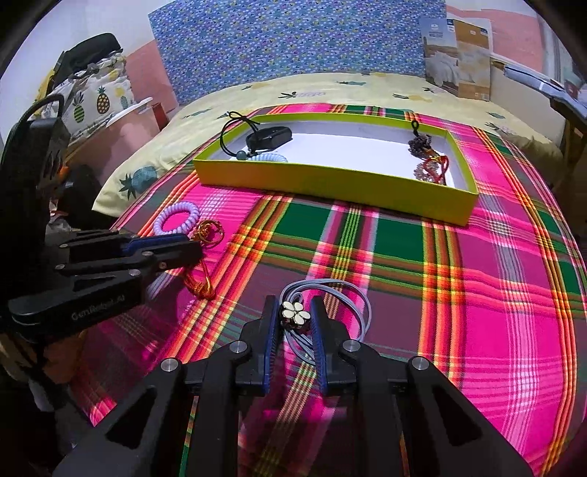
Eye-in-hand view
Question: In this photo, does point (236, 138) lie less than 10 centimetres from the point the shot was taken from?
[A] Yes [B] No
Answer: B

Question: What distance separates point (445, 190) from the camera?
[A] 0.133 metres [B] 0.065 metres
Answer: A

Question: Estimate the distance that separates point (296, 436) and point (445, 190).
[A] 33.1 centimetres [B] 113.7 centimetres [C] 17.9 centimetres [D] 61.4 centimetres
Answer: C

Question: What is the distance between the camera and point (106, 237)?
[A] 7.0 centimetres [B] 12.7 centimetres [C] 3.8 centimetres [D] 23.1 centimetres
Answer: B

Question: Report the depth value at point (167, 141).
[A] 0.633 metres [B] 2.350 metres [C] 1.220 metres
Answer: A

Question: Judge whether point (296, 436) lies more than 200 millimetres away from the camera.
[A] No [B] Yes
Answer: A

